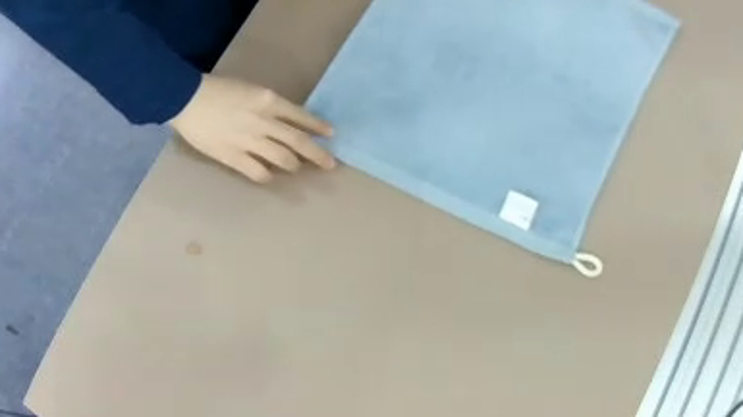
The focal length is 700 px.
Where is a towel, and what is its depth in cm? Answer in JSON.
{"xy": [496, 91], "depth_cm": 76.0}
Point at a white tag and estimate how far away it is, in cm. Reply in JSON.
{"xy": [520, 207], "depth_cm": 72.5}
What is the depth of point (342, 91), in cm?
77.8
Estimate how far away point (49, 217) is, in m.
1.777
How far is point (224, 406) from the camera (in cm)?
70.6
